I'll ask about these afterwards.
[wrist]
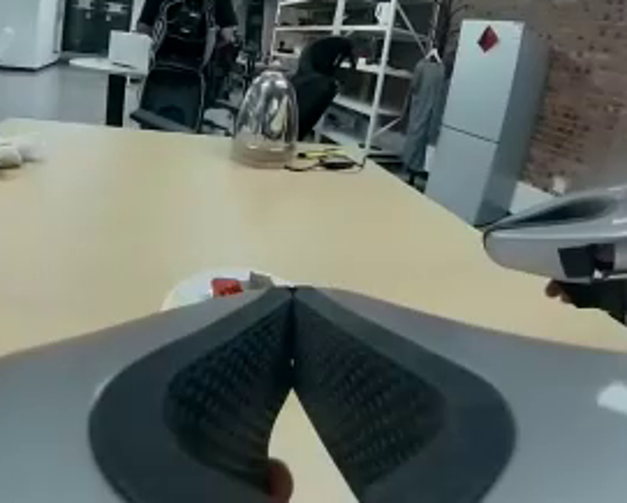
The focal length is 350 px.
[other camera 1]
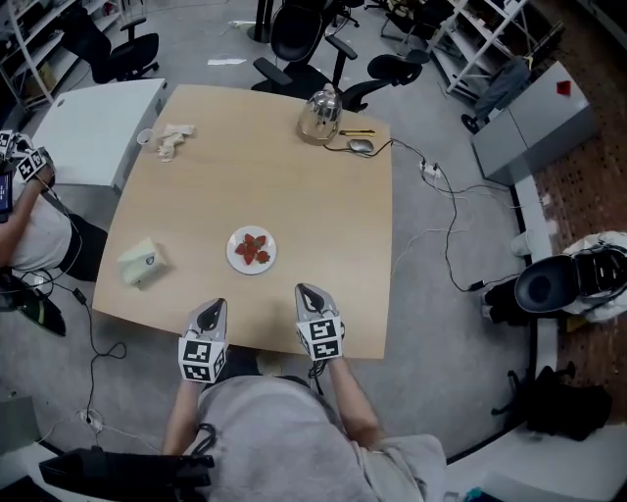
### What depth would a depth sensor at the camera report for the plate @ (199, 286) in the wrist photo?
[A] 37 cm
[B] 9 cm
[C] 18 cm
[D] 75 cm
[A] 37 cm

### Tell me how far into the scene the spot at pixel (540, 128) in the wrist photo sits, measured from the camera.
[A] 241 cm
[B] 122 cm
[A] 241 cm

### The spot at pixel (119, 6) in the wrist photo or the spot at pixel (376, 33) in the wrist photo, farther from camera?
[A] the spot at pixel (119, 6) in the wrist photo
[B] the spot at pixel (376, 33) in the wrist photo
[A] the spot at pixel (119, 6) in the wrist photo

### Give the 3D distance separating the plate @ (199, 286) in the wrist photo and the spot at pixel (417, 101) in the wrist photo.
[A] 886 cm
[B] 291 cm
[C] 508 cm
[B] 291 cm

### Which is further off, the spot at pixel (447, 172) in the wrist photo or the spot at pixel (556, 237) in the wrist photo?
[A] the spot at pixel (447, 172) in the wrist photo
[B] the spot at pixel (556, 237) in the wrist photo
[A] the spot at pixel (447, 172) in the wrist photo

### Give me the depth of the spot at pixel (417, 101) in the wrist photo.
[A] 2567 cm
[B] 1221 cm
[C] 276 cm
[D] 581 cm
[C] 276 cm

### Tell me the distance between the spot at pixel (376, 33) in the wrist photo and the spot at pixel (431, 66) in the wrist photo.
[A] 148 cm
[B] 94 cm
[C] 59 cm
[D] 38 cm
[B] 94 cm

